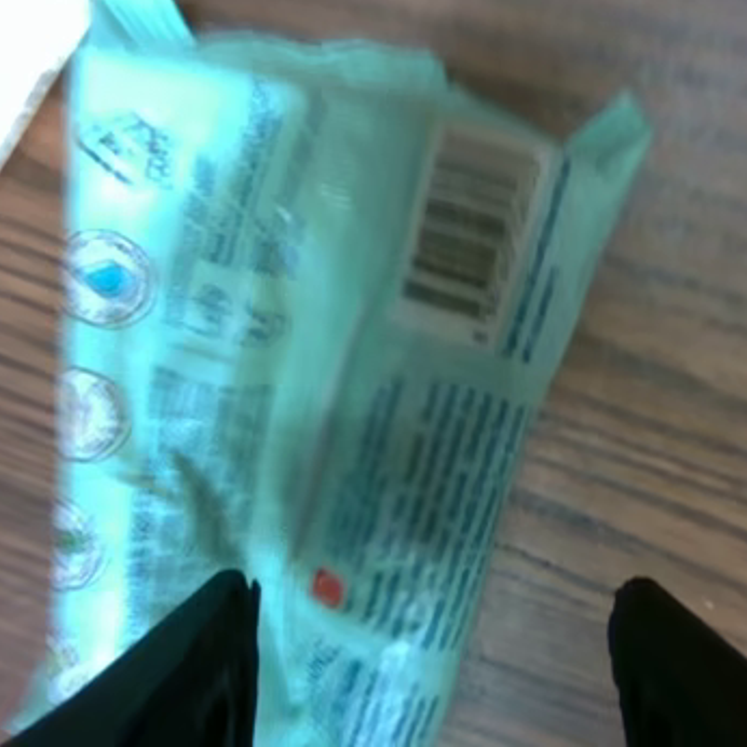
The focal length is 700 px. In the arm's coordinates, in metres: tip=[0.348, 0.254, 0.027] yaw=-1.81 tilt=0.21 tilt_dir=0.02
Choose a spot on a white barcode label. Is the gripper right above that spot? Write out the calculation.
White barcode label: at (486, 175)
Going straight down, the gripper lands at: (463, 504)
Offset right in the picture ≈ 0.003 m
Offset up in the picture ≈ 0.058 m
Picture right, in the arm's axes = (cos(yaw), sin(yaw)) = (cos(-1.81), sin(-1.81)) = (-0.237, -0.972)
Picture up, in the arm's axes = (-sin(yaw), cos(yaw)) = (0.972, -0.237)
Move = offset right × picture right + offset up × picture up = 0.003 × (-0.237, -0.972) + 0.058 × (0.972, -0.237) = (0.056, -0.017) m
New position = tip + move = (0.348, 0.254) + (0.056, -0.017) = (0.404, 0.237) m
Length of the move = √(0.056² + (-0.017)²) = 0.059 m
Lined up (within 0.02 m)? 0.059 ≥ 0.02, so no
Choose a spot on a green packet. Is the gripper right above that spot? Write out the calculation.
Green packet: at (337, 229)
Going straight down, the gripper lands at: (463, 504)
Offset right in the picture ≈ -0.018 m
Offset up in the picture ≈ 0.050 m
Picture right, in the arm's axes = (cos(yaw), sin(yaw)) = (cos(-1.81), sin(-1.81)) = (-0.237, -0.972)
Picture up, in the arm's axes = (-sin(yaw), cos(yaw)) = (0.972, -0.237)
Move = offset right × picture right + offset up × picture up = -0.018 × (-0.237, -0.972) + 0.050 × (0.972, -0.237) = (0.053, 0.006) m
New position = tip + move = (0.348, 0.254) + (0.053, 0.006) = (0.401, 0.260) m
Length of the move = √(0.053² + 0.006²) = 0.053 m
Lined up (within 0.02 m)? 0.053 ≥ 0.02, so no
